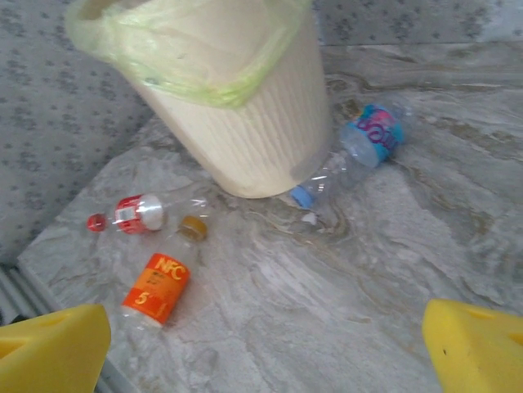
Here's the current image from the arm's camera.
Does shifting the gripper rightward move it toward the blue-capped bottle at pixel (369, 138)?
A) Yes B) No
A)
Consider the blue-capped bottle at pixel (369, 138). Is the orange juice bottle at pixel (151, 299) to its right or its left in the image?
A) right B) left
B)
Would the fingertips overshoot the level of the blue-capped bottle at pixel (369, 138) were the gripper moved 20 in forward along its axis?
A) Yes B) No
A)
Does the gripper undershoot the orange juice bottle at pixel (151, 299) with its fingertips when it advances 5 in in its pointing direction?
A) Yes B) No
A)
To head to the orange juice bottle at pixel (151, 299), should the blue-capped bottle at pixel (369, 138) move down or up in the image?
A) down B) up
A)
